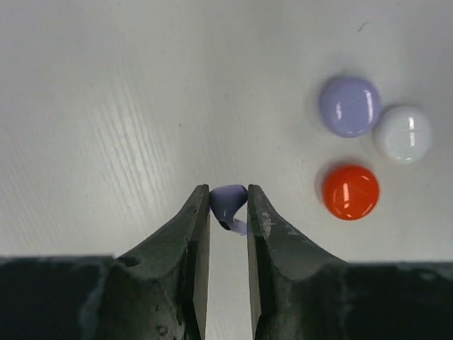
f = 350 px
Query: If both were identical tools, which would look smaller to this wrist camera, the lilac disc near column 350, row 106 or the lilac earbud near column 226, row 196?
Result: the lilac disc
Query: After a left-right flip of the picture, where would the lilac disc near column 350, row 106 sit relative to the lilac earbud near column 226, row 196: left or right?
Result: left
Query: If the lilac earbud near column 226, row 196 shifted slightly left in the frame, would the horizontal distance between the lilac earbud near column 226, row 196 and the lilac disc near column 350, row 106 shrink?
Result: no
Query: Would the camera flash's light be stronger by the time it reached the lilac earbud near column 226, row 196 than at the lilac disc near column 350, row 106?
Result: yes
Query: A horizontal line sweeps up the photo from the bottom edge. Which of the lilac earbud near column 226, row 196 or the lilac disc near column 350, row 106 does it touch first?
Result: the lilac earbud
